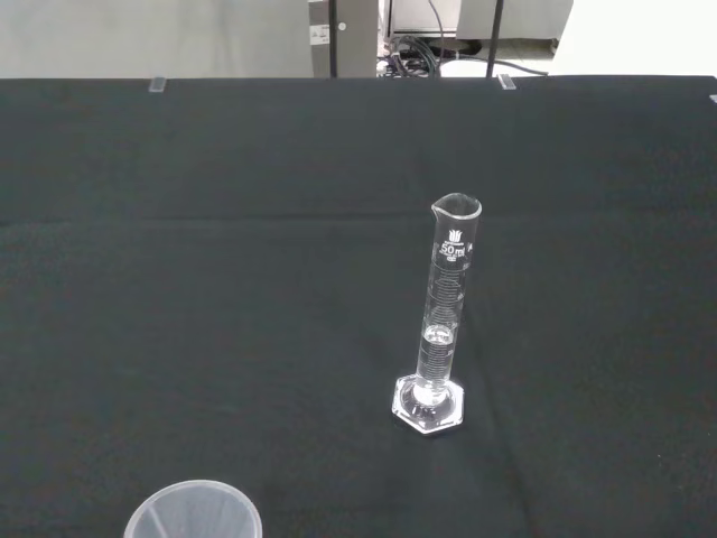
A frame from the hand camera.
Give me the direct distance from point (101, 267) to the cylinder located at (445, 318).

I'd say 36.6 cm.

What distance separates the cylinder located at (445, 318) from the camera?

The depth is 48.0 cm.

I need to know: is point (579, 83) over 200 cm from the camera?

No.

Which sits in front relative to the camera, point (580, 59) or point (100, 444)?

Point (100, 444) is nearer.

please estimate depth for point (392, 259)

Approximately 69.4 cm.

Depth check: is point (101, 267) in front of point (475, 406) from the camera's point of view?

No.

